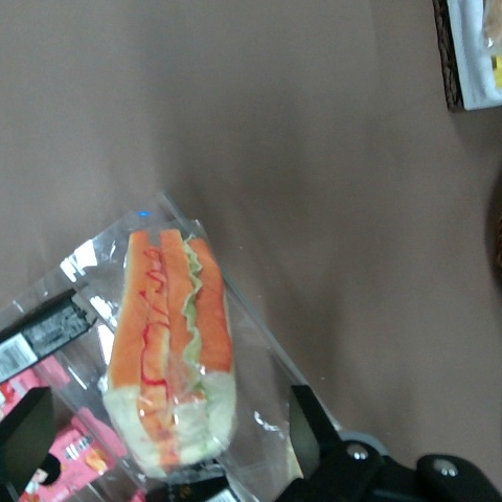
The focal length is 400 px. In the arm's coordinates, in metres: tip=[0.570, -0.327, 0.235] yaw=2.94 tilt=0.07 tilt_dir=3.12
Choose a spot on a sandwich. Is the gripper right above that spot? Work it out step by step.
Sandwich: at (169, 350)
Where the gripper would land: (174, 389)
Offset right in the image ≈ -0.002 m
Offset up in the image ≈ 0.015 m
Image right, in the arm's axes = (cos(yaw), sin(yaw)) = (cos(2.94), sin(2.94)) = (-0.980, 0.200)
Image up, in the arm's axes = (-sin(yaw), cos(yaw)) = (-0.200, -0.980)
Move = offset right × image right + offset up × image up = -0.002 × (-0.980, 0.200) + 0.015 × (-0.200, -0.980) = (-0.001, -0.015) m
Target = tip + move = (0.570, -0.327) + (-0.001, -0.015) = (0.569, -0.342) m
Length of the move = √((-0.001)² + (-0.015)²) = 0.015 m
Lined up (within 0.02 m)? 0.015 < 0.02, so yes
